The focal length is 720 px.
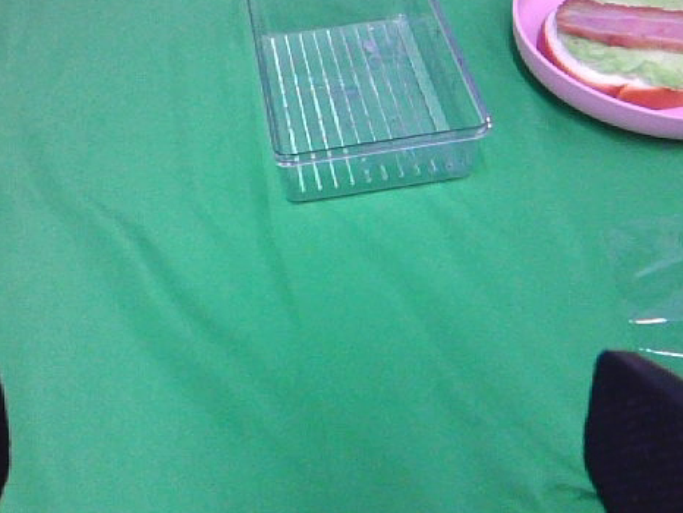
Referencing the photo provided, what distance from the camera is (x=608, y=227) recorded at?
1.472ft

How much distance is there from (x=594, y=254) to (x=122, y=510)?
29.5 cm

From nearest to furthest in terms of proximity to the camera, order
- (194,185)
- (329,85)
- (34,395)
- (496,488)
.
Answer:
(496,488) → (34,395) → (194,185) → (329,85)

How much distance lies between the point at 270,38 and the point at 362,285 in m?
0.236

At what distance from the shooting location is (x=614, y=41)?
19.86 inches

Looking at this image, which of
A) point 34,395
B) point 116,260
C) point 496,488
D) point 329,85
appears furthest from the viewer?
point 329,85

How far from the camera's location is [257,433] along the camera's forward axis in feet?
1.227

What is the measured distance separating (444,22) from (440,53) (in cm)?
2.1

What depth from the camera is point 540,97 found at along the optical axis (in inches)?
20.25

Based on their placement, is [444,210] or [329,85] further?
[329,85]

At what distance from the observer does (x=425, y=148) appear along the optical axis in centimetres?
43.4

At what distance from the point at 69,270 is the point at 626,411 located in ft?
1.249

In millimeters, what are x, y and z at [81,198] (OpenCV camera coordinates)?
(-171, -38, 465)

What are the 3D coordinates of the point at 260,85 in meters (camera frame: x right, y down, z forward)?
(-0.060, -0.126, 0.523)

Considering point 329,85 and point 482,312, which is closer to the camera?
point 482,312

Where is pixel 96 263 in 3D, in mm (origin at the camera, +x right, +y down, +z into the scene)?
(-150, 4, 435)

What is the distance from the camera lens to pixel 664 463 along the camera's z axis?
10.4 cm

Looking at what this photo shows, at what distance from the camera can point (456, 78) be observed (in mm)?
470

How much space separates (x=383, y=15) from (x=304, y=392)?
12.65 inches

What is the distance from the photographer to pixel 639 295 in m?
0.421

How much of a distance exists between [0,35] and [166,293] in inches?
11.68

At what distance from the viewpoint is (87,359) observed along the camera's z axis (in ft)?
1.305
